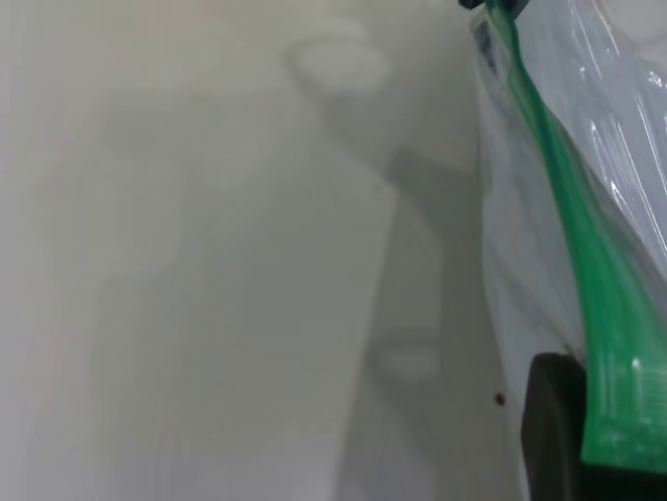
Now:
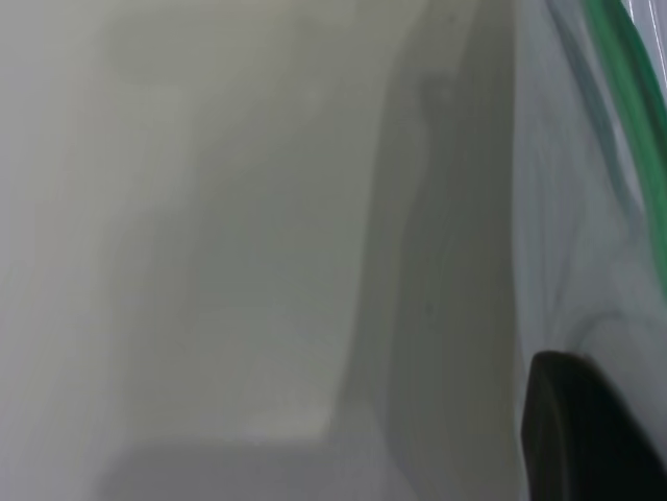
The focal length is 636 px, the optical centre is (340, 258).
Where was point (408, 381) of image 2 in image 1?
out of view
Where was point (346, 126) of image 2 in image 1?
[287, 327]
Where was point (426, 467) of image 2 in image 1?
out of view
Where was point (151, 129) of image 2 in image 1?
[88, 376]
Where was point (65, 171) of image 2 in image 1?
[3, 445]
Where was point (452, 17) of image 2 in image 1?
[377, 188]
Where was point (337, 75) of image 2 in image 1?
[271, 274]
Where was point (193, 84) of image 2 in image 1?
[125, 316]
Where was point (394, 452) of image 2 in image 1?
out of view
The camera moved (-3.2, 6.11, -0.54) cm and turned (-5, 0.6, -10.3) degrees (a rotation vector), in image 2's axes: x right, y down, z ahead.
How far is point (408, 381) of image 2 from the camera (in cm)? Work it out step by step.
Match in image 1: out of view, so can't triangulate
Depth ≈ 25.1 cm
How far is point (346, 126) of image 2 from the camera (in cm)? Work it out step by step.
Match in image 1: (287, 327)
Lens distortion: small
Without the rotation = (287, 327) rotated by (5, -0.6, 10.3) degrees = (274, 260)
Parallax in y = 260 - 126 = 134 px
Pixels from centre = 260 - 258 = 2 px
Depth = (focal length × move down - pixels from centre × move ahead) / parallax = (636 × 6.11 - 2 × (-0.54)) / 134 = (3885.96 - (-1.08)) / 134 = 3887.04 / 134 = 29.0 cm
